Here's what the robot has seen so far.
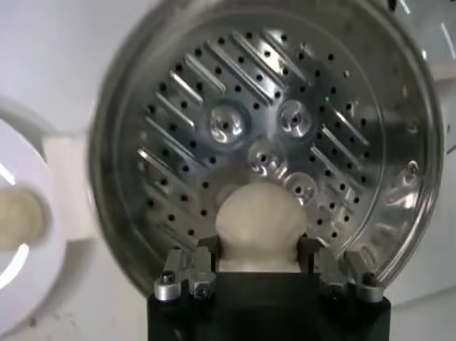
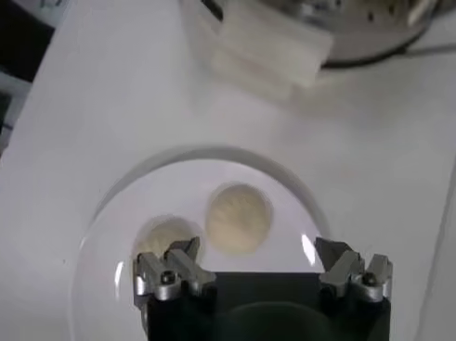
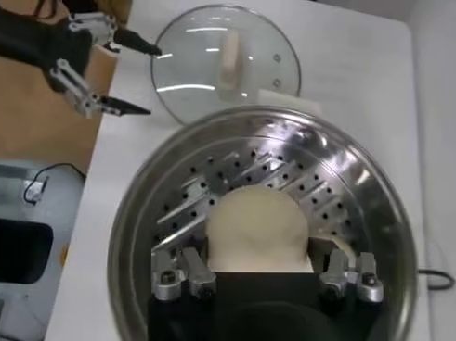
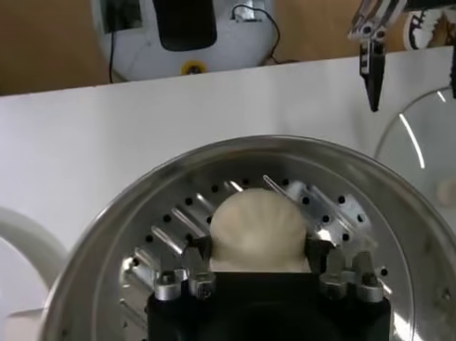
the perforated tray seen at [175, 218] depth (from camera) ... 0.266 m
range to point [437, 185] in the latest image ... 0.416 m
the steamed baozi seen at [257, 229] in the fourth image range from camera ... 0.228 m
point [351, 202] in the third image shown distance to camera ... 0.328 m
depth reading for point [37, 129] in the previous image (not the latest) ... 1.276 m
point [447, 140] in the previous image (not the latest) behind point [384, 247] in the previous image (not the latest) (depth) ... 0.211 m
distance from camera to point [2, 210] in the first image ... 0.385 m
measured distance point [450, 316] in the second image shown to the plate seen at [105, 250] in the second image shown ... 0.434 m
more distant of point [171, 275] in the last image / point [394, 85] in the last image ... point [394, 85] in the last image
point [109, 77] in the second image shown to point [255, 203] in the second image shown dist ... 0.229 m
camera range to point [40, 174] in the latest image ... 0.399 m
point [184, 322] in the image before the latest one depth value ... 0.129 m
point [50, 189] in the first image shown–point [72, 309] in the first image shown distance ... 0.171 m
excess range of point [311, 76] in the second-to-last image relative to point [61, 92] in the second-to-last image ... 0.234 m
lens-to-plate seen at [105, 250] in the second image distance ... 0.347 m
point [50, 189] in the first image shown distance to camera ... 0.394 m
